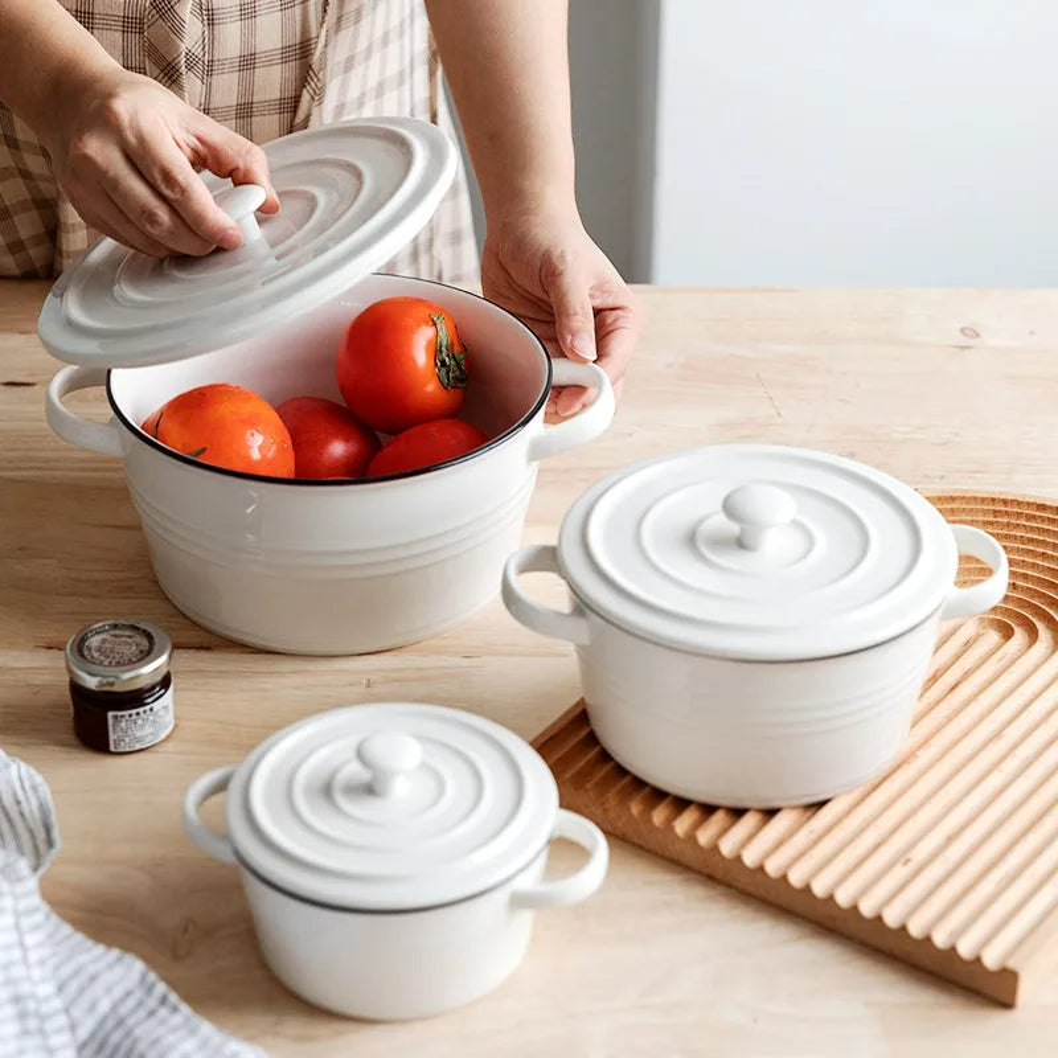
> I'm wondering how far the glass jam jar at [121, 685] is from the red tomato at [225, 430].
About 12.5 cm, straight-line.
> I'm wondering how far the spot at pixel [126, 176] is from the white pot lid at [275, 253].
About 8.8 cm, straight-line.
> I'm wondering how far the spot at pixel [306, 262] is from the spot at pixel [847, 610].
About 27.1 cm, straight-line.
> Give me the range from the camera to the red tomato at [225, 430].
That's 100.9 cm.
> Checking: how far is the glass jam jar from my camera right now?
Approximately 95.6 cm.
